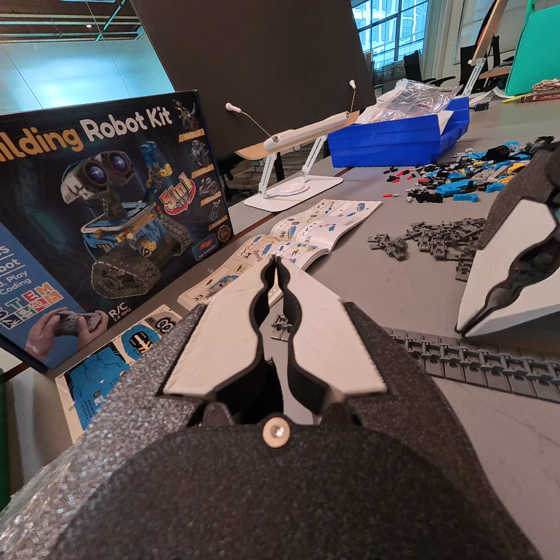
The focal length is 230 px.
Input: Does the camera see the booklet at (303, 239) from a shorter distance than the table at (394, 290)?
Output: no
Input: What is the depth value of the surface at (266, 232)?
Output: 0.440 meters
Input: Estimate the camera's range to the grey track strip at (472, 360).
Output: 0.173 meters
